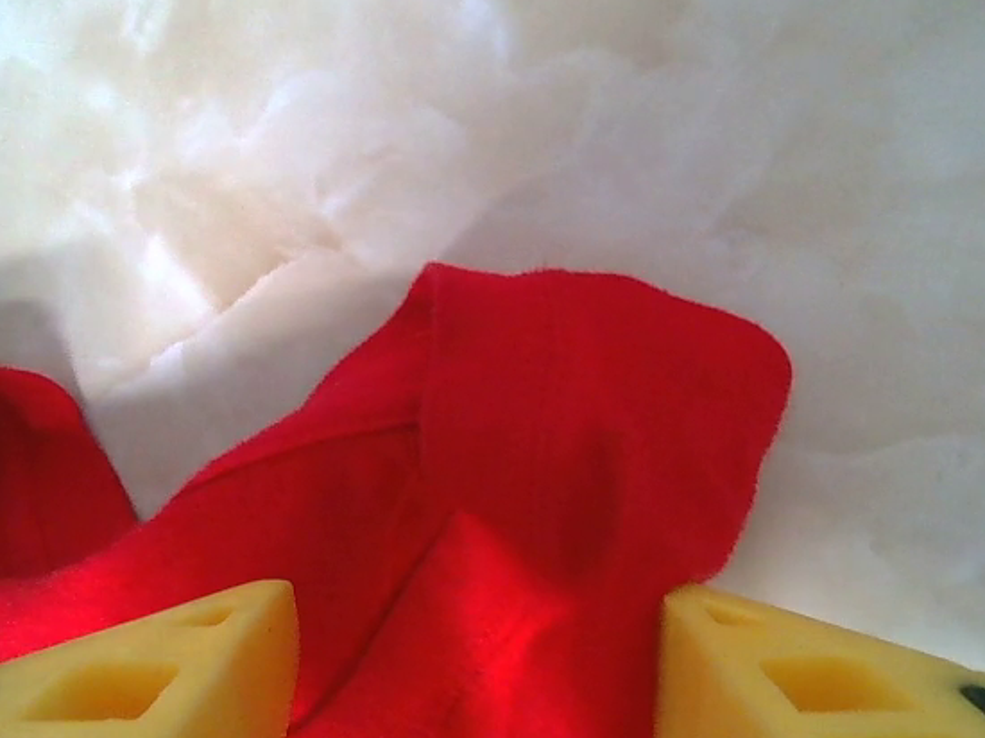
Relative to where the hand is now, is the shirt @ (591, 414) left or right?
Right
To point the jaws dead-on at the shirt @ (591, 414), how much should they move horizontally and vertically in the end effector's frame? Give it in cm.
Right: 1.6 centimeters, then up: 2.3 centimeters
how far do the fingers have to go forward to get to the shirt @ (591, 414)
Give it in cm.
1.3 centimeters
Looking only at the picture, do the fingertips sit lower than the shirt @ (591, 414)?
Yes
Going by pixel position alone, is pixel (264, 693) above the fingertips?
No
